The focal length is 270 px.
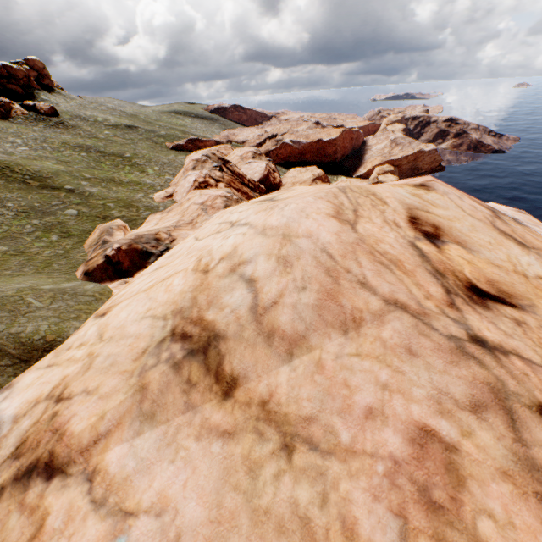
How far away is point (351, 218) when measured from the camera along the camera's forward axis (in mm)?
5016

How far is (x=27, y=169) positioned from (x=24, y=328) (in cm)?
3151

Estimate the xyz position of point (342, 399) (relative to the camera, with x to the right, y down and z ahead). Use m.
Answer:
(0.77, 1.38, 2.91)

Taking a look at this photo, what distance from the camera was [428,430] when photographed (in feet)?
8.59

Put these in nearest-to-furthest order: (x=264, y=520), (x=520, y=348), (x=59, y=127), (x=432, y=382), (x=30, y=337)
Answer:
(x=264, y=520)
(x=432, y=382)
(x=520, y=348)
(x=30, y=337)
(x=59, y=127)

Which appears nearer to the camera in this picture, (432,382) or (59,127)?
(432,382)

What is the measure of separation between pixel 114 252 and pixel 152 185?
25.3 meters

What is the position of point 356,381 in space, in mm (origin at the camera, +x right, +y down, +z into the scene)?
(956, 1229, 3014)

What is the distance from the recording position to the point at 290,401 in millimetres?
2998

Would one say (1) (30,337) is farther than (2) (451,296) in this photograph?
Yes

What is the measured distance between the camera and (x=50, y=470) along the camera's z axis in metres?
2.95

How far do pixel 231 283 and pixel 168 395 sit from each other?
171 centimetres

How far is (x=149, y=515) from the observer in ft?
8.26

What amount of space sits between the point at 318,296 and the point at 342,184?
50.9 metres

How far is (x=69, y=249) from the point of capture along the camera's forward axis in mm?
26094

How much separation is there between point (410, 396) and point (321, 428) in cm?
99

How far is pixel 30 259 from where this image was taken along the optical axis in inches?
913

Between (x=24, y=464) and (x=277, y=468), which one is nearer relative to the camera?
(x=277, y=468)

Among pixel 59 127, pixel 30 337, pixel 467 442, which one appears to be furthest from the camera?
pixel 59 127

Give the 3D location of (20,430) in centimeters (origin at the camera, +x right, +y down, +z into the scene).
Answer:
(-320, 204, 346)

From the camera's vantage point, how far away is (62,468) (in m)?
2.96

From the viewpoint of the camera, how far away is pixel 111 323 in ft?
15.2

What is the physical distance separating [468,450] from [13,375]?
17.6 metres
